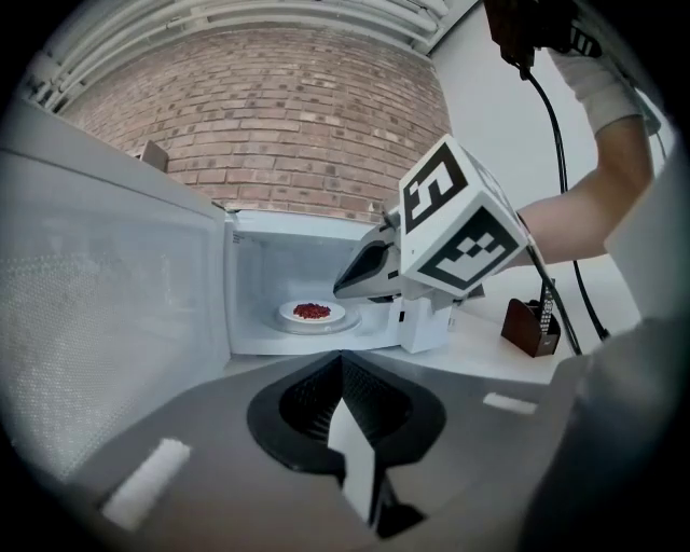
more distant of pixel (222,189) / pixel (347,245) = pixel (222,189)
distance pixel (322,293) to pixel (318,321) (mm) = 217
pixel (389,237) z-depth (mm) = 164
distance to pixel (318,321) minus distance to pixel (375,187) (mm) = -274
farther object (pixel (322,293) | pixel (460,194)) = pixel (322,293)
